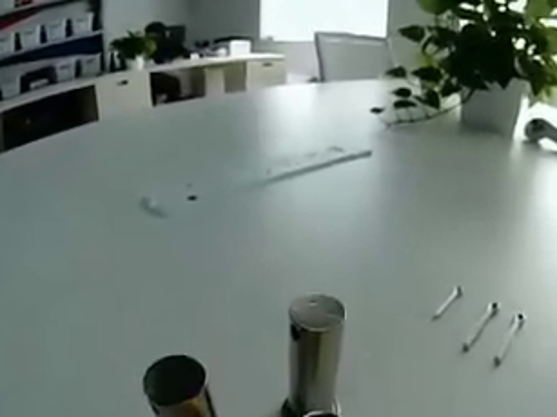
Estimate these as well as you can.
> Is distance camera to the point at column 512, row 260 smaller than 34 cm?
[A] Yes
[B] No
A
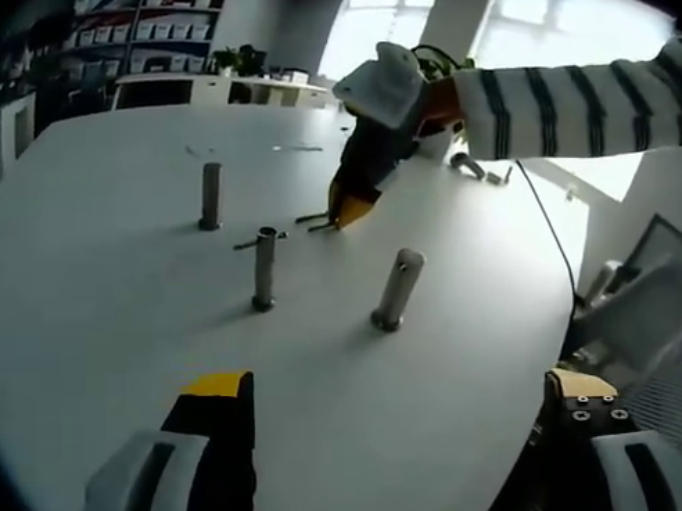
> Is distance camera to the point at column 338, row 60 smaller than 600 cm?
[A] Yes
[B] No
A
